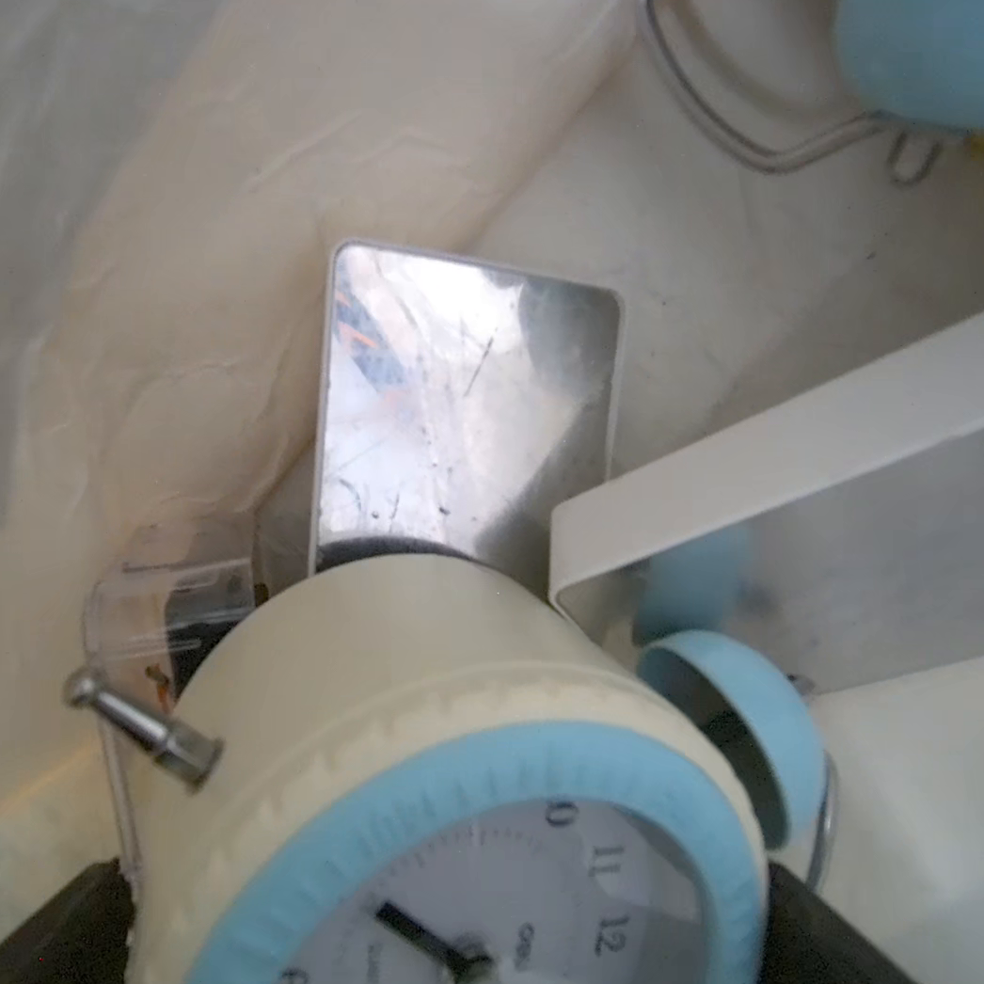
The three-part move needed to put the fingertips on the white round clock @ column 454, row 895 is 2 mm right, 15 mm up and 10 mm back.
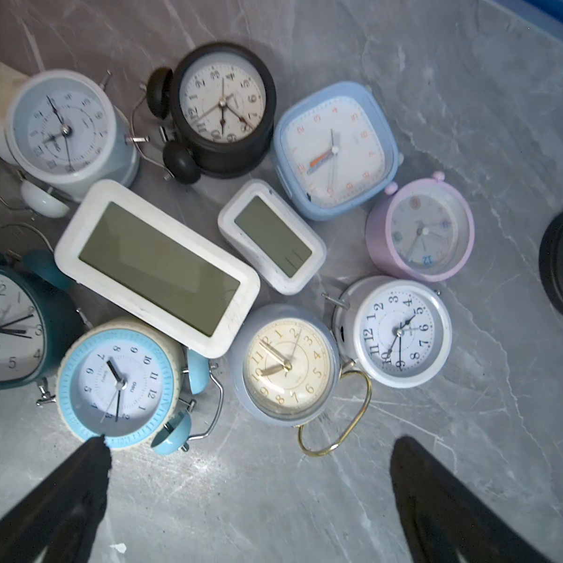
The three-part move needed to put the fingertips on the alarm clock @ column 336, row 155 is 69 mm right, 54 mm up and 215 mm forward.
